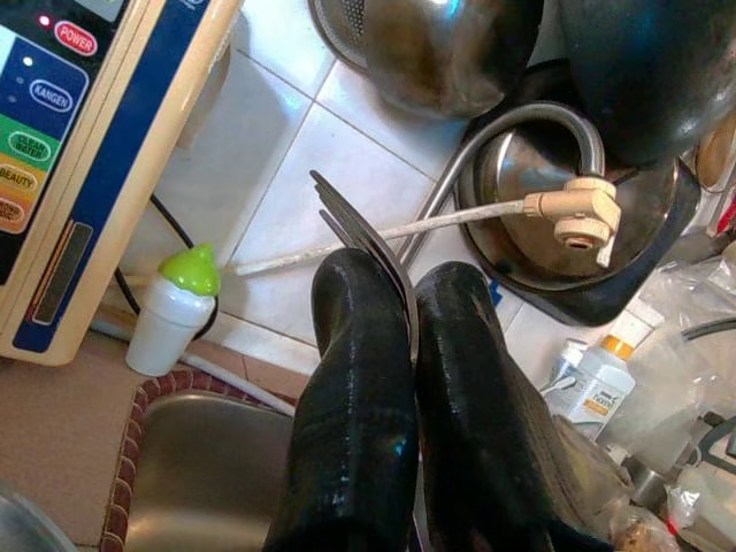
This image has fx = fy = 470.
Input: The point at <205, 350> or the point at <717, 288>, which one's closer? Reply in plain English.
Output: Of the point at <717, 288> and the point at <205, 350>, nearest the camera position is the point at <205, 350>.
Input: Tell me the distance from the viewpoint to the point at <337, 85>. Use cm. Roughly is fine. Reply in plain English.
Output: The camera sees the point at <337, 85> at a depth of 47 cm.
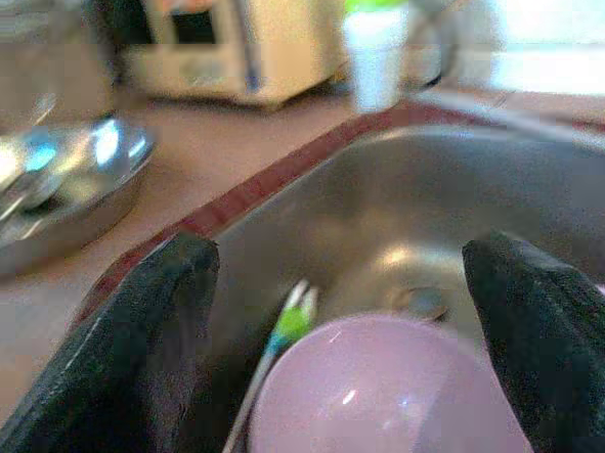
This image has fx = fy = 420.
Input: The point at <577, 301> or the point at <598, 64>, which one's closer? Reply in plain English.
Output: Of the point at <598, 64> and the point at <577, 301>, nearest the camera position is the point at <577, 301>.
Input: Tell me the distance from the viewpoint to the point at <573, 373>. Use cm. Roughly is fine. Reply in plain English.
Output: The camera sees the point at <573, 373> at a depth of 6 cm.
